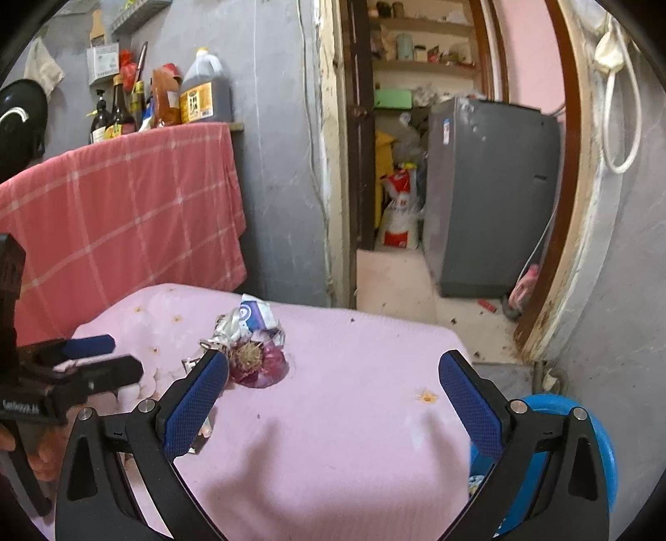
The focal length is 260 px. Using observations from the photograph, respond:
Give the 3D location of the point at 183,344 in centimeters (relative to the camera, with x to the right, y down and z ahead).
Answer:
(-15.2, 7.0, 22.7)

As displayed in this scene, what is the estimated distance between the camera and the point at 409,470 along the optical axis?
116 millimetres

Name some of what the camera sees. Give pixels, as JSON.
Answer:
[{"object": "blue round plastic bin", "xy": [600, 441]}]

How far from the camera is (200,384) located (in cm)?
7.8

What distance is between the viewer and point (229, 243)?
576mm

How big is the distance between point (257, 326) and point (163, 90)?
2.070 ft

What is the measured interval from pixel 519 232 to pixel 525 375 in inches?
22.28

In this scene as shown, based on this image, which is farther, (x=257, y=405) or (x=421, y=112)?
(x=421, y=112)

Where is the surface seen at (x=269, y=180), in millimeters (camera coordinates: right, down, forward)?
(-158, -249, 614)

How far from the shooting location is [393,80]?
1.34 meters

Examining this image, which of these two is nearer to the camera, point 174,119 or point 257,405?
point 257,405

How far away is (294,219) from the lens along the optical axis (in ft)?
2.16

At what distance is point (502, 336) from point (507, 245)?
0.37 meters

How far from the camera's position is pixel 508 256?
89.1cm

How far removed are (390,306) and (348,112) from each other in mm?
775

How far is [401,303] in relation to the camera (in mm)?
1075

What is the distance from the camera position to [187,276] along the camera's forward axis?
0.46m

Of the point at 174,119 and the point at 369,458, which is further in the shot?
the point at 174,119
